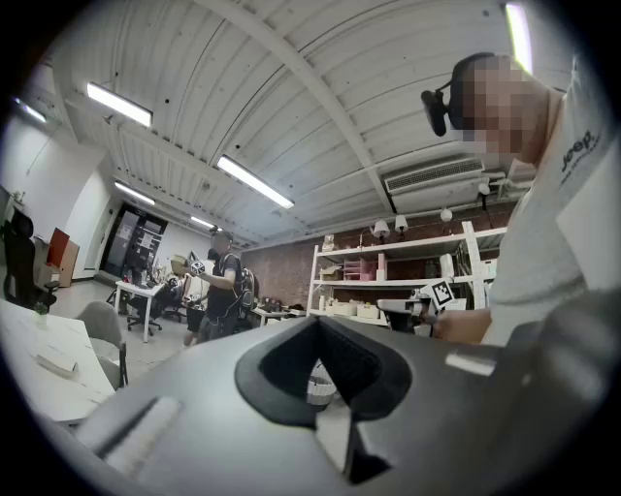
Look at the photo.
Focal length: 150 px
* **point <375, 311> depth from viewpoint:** 59.0 in.
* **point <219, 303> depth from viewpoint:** 47.4 in.
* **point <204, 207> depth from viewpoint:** 131.8 in.
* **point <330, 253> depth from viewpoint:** 84.0 in.
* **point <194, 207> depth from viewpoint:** 130.5 in.
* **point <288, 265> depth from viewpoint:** 146.0 in.
